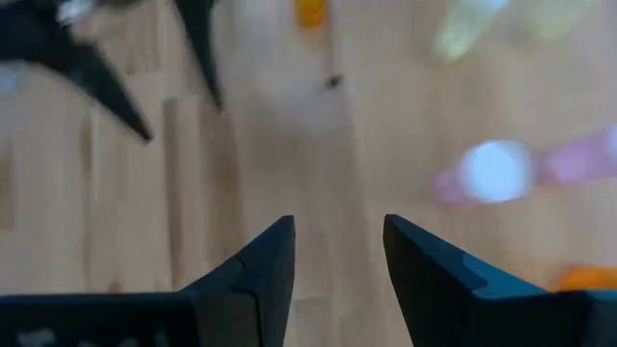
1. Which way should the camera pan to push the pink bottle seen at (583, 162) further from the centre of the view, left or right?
Left
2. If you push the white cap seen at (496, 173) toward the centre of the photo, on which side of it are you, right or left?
Right
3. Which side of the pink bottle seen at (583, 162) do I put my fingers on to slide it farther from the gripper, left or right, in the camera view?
Left
